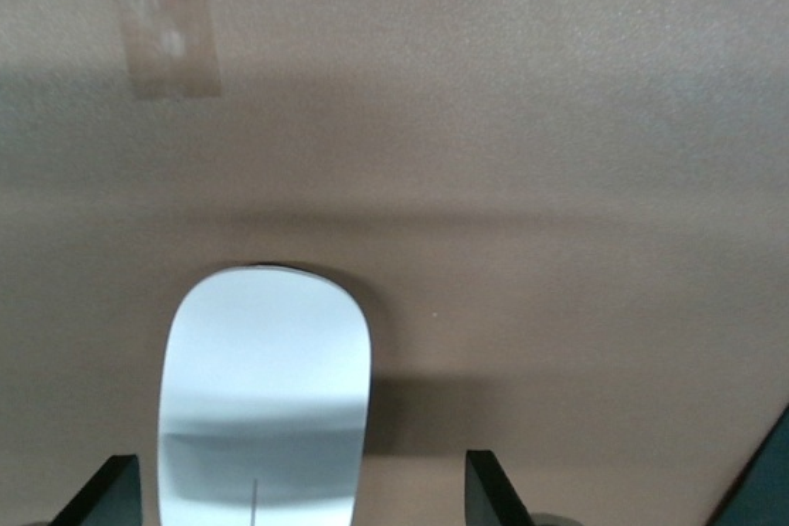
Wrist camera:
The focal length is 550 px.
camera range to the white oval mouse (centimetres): 15.7
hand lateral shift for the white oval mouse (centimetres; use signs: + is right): -1.1
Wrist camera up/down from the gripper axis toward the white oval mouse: up
